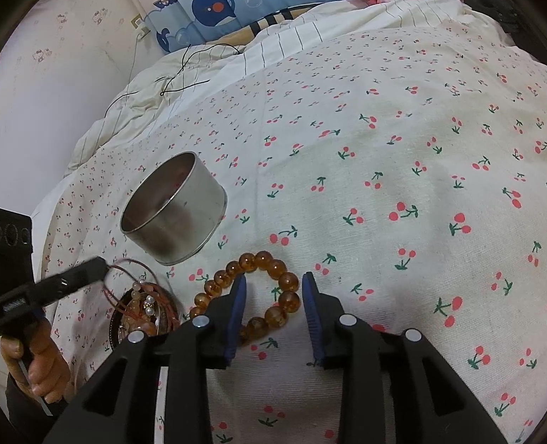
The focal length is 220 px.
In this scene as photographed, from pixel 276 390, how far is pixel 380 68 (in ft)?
1.060

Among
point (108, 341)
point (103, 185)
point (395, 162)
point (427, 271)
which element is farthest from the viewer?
point (103, 185)

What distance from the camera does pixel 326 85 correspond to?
230 millimetres

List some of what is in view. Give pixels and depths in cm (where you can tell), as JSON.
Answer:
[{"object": "amber bead bracelet", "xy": [273, 269]}, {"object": "black cable", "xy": [183, 65]}, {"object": "thin red cord", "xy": [131, 266]}, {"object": "cherry-print bedspread", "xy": [397, 166], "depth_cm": 12.6}]

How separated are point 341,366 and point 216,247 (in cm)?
13.0

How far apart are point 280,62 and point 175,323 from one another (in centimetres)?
45.7

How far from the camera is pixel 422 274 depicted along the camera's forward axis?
82 millimetres

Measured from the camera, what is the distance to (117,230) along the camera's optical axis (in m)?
0.275

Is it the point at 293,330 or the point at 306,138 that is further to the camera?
the point at 306,138

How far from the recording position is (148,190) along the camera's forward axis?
21.0cm

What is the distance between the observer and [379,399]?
0.039m

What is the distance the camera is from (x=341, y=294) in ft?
0.346

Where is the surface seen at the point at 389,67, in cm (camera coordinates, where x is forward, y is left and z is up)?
(19.4, -14.5, 19.6)

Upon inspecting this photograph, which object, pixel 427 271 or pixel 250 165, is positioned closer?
pixel 427 271

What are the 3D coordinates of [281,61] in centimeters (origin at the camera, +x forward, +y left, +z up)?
(36.2, -1.5, 33.4)

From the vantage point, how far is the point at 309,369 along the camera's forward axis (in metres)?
0.078

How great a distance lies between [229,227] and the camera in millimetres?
170

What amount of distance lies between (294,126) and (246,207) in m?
0.099
